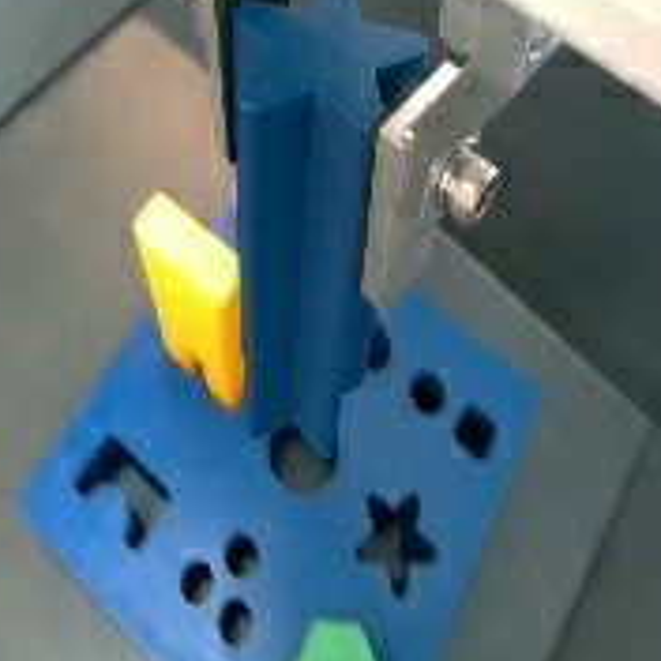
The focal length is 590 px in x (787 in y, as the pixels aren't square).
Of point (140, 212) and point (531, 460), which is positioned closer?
point (531, 460)

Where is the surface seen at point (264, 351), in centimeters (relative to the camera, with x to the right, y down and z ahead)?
(-1.8, 0.4, 15.9)

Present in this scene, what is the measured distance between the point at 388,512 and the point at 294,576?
65 millimetres

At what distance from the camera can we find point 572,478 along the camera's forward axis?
41.4cm

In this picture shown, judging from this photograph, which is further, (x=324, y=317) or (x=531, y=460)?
(x=531, y=460)

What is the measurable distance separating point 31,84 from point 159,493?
30.1 cm

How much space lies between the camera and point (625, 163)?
1.198 feet

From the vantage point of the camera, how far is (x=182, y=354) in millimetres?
349

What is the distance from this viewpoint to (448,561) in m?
0.34

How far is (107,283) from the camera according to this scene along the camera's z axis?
43.3 cm

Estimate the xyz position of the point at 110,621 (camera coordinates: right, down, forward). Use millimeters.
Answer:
(-135, 135, 355)

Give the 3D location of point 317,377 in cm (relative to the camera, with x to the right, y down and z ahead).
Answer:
(-0.4, 1.0, 16.3)

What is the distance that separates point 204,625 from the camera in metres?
0.31

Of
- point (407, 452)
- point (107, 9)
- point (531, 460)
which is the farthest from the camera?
point (107, 9)

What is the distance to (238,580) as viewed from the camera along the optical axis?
323 millimetres

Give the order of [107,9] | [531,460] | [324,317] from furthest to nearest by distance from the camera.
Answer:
[107,9], [531,460], [324,317]

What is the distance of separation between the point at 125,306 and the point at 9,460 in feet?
0.37

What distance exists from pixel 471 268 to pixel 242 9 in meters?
0.35

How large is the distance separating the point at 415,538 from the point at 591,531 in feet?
0.44

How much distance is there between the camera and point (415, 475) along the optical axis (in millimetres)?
353

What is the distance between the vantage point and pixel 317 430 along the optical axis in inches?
6.90

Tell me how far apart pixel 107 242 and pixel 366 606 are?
28.0cm
